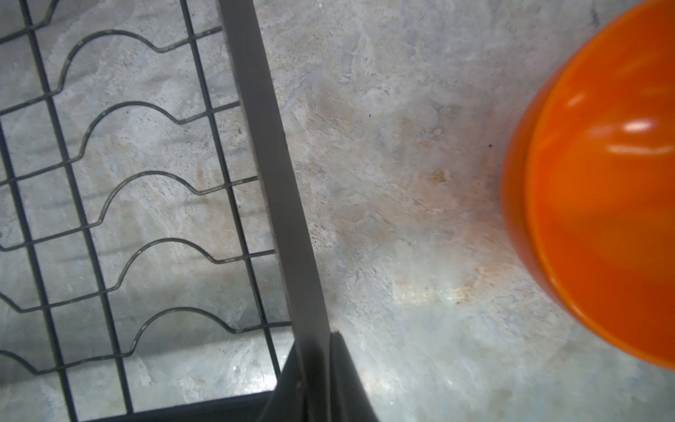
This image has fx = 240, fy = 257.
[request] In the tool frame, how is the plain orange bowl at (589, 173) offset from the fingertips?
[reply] Right by 12.9 centimeters, up by 5.3 centimeters and forward by 4.4 centimeters.
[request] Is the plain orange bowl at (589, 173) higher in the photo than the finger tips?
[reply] Yes.
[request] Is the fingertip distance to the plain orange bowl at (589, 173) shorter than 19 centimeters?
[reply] Yes.
